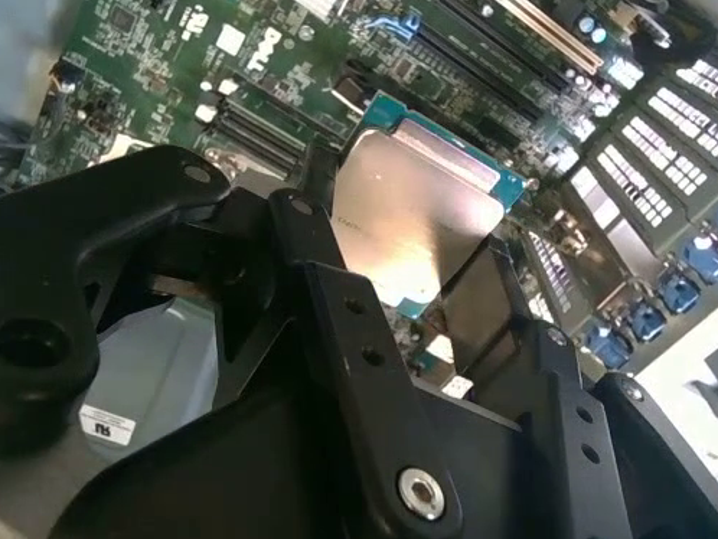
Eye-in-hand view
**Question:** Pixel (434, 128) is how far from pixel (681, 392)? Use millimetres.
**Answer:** 471 millimetres

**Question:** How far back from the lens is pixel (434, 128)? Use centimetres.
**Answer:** 13.2 centimetres

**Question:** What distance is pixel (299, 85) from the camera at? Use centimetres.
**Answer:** 32.4 centimetres

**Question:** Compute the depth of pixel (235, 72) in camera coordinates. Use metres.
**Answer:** 0.321 metres

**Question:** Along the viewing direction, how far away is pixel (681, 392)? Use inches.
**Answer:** 19.4 inches

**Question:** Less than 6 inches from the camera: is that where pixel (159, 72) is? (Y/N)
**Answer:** N

